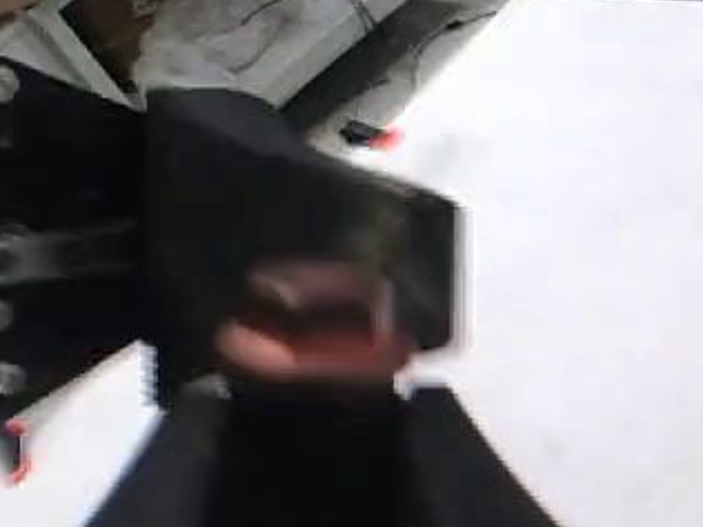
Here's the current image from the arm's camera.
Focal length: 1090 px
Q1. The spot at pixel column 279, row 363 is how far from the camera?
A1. about 10.5 centimetres

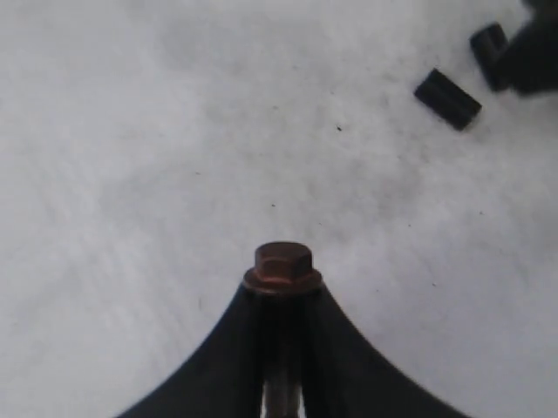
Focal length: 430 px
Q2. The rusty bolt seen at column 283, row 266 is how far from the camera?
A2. about 10.3 centimetres

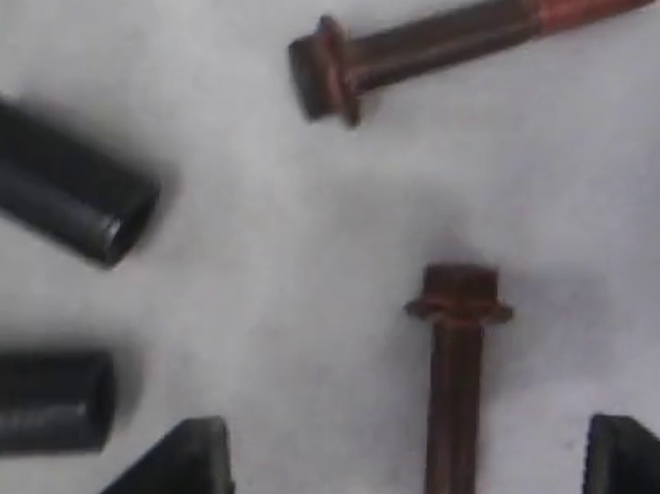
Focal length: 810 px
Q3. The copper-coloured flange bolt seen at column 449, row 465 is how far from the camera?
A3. about 14.6 centimetres

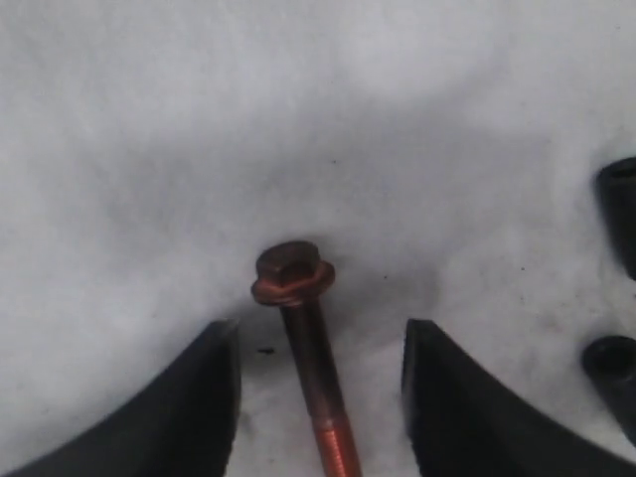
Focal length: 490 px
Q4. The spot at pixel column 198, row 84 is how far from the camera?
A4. about 11.6 centimetres

